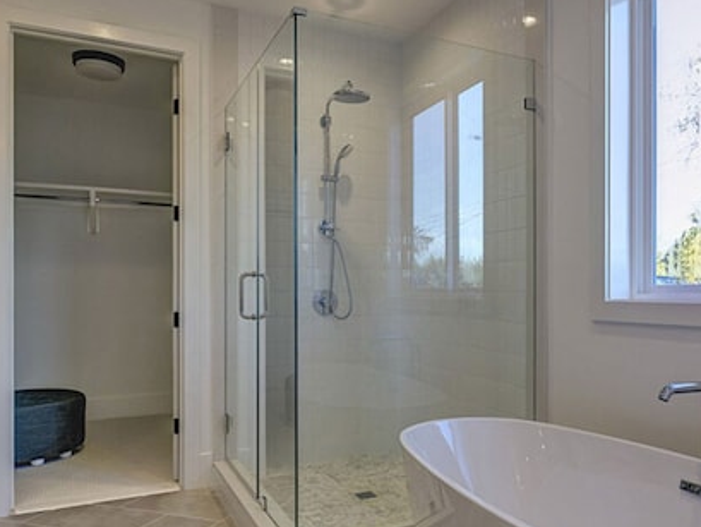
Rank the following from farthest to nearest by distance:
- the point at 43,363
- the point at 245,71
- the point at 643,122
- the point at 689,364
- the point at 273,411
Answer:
the point at 43,363, the point at 245,71, the point at 273,411, the point at 643,122, the point at 689,364

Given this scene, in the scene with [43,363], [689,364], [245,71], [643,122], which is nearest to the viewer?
[689,364]

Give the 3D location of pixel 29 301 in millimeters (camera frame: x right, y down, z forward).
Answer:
(-2625, 326, 4944)

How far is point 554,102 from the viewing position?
2.51m

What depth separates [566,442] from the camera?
1.96 metres

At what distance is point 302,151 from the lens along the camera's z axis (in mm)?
2661

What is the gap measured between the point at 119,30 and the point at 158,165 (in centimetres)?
220

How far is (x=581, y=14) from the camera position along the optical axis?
7.81 ft

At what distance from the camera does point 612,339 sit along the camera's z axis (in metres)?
2.16

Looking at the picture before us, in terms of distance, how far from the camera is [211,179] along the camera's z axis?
3.43 meters

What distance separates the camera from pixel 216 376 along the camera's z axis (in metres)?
3.38

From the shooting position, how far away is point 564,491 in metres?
1.90

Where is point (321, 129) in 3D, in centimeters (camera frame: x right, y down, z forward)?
(-13, -64, 281)

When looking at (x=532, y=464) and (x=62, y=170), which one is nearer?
(x=532, y=464)

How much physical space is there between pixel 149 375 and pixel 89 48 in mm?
2791

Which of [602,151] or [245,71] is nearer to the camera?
[602,151]

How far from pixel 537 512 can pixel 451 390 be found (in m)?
0.97

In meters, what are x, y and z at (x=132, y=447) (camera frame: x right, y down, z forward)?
(-1.53, 1.31, 4.11)

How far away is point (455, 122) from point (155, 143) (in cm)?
336

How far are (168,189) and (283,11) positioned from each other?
248cm

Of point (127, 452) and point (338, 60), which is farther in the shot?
point (127, 452)

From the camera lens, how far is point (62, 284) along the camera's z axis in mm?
5050

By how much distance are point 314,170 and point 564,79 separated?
1202mm
